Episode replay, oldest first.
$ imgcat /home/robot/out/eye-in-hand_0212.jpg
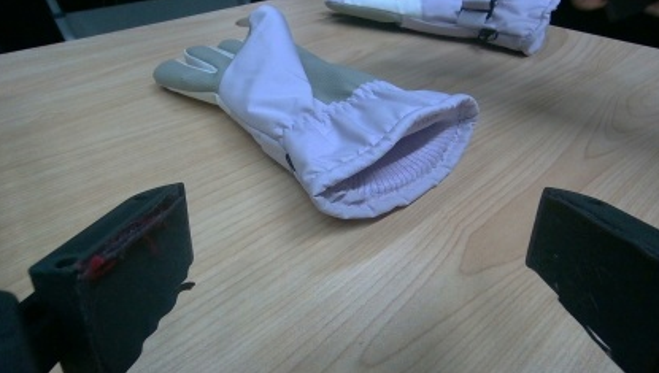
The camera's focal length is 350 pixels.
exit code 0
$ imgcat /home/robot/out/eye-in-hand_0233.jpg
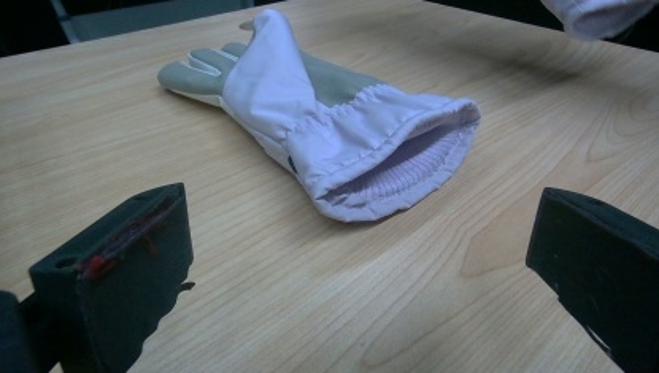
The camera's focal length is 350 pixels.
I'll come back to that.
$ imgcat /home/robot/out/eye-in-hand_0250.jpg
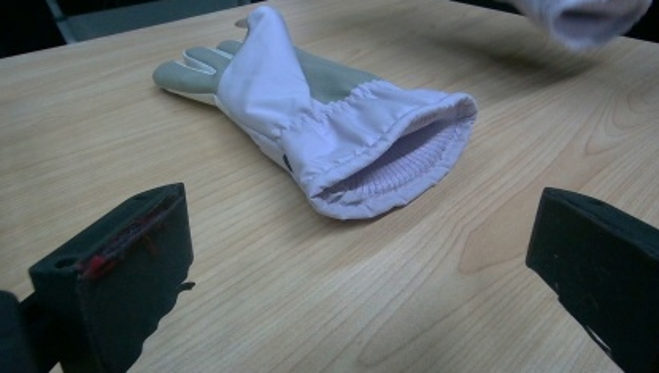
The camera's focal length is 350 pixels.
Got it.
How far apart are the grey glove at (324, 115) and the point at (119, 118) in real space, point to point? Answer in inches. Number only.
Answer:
6.7
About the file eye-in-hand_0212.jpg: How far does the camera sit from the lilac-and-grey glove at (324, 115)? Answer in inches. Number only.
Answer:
7.5
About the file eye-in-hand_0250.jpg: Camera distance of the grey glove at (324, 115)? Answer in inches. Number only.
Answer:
7.5
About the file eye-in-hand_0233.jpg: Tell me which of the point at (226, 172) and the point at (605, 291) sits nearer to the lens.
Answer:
point at (605, 291)
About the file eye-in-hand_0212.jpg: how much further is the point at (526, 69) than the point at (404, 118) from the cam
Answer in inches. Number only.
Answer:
5.3
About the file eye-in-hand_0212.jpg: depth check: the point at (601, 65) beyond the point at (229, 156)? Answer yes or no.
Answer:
Yes
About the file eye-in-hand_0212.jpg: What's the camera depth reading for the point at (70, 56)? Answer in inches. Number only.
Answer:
14.0
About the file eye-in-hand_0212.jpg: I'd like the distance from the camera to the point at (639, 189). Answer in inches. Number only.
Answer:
7.4
